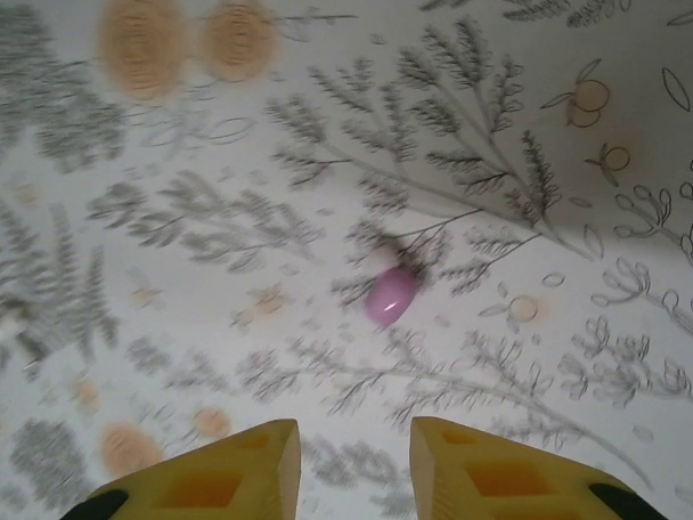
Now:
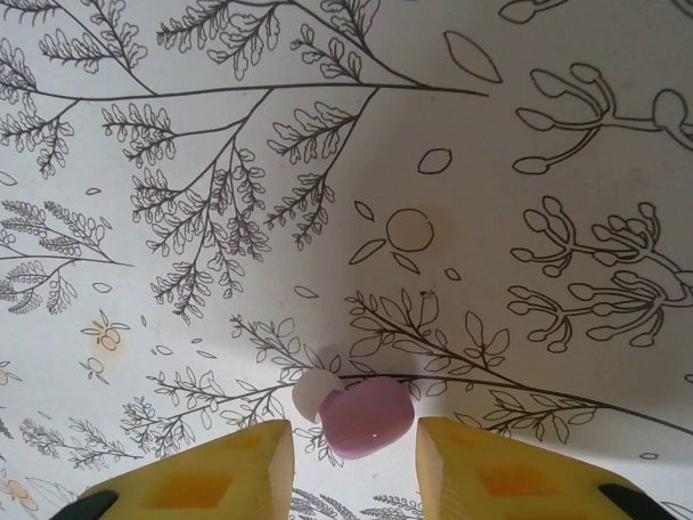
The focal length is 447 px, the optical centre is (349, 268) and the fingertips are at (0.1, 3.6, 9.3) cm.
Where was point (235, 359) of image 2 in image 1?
[366, 346]
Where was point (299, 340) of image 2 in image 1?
[421, 347]
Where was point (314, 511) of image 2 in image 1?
[366, 465]
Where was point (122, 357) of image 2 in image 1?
[272, 320]
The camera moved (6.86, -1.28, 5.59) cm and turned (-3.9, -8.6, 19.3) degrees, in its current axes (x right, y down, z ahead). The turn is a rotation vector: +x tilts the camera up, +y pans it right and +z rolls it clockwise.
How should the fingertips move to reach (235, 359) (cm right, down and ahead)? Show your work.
In image 1: (366, 346)
Lens distortion: small
Corrected for the turn = (366, 346) rotated by (3.9, 8.6, -19.3) degrees = (453, 295)
Parallax in x = 453 - 235 = 218 px
Pixels from centre = 453 - 349 = 104 px
Depth = (focal length * move right - pixels from centre * move ahead) / parallax = (447 * 6.86 - 104 * 5.59) / 218 = (3066.42 - 581.36) / 218 = 2485.06 / 218 = 11.4 cm
Right of the camera = (x - centre x) * depth / focal length = (235 - 349) * 11.4 / 447 = -2.9 cm
Down from the camera = (y - centre y) * depth / focal length = (359 - 268) * 11.4 / 447 = 2.3 cm
Offset = (right, down, depth) - fingertips = (-2.9, 2.3, 11.4) - (0.1, 3.6, 9.3) = (-3.0, -1.3, 2.1) cm
Between the fingers? no
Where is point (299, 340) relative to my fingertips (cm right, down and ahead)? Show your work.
In image 1: (421, 347)
Lens distortion: small
Corrected for the turn = (421, 347) rotated by (3.9, 8.6, -19.3) degrees = (508, 279)
Parallax in x = 508 - 299 = 209 px
Pixels from centre = 508 - 349 = 159 px
Depth = (focal length * move right - pixels from centre * move ahead) / parallax = (447 * 6.86 - 159 * 5.59) / 209 = (3066.42 - 888.81) / 209 = 2177.61 / 209 = 10.4 cm
Right of the camera = (x - centre x) * depth / focal length = (299 - 349) * 10.4 / 447 = -1.2 cm
Down from the camera = (y - centre y) * depth / focal length = (340 - 268) * 10.4 / 447 = 1.7 cm
Offset = (right, down, depth) - fingertips = (-1.2, 1.7, 10.4) - (0.1, 3.6, 9.3) = (-1.3, -1.9, 1.1) cm
Between the fingers? no
